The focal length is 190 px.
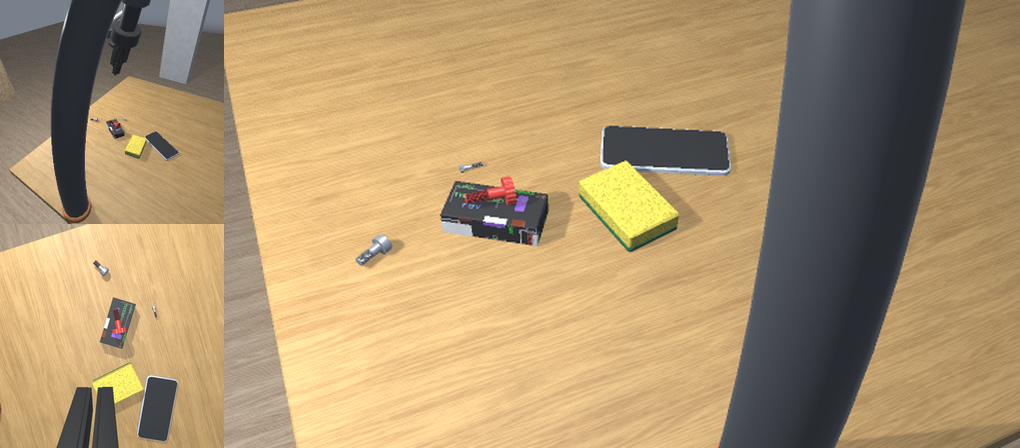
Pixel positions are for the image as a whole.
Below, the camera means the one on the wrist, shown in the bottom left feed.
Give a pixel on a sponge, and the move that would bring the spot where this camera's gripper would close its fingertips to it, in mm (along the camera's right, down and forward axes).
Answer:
(120, 382), offset (28, 65, 302)

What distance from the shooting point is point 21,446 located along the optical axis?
1.446ft

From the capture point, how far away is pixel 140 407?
438 mm

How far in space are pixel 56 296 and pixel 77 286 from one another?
0.052 metres

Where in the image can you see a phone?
(157,408)

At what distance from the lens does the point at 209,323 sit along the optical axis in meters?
0.427

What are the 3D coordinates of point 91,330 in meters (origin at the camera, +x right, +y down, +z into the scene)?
(-0.046, -0.012, 0.425)

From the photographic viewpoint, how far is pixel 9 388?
1.417 feet

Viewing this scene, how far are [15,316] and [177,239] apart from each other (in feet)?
1.313

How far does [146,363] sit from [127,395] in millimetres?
85

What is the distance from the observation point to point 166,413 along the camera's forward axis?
0.430 meters

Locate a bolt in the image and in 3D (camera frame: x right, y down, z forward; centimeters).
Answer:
(118, 323), at (1.3, -2.5, 37.7)

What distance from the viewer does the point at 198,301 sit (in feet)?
1.390

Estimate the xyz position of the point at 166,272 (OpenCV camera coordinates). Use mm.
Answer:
(122, -142, 419)

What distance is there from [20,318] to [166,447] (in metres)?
0.453

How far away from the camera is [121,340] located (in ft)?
1.311

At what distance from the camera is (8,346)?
1.396 ft
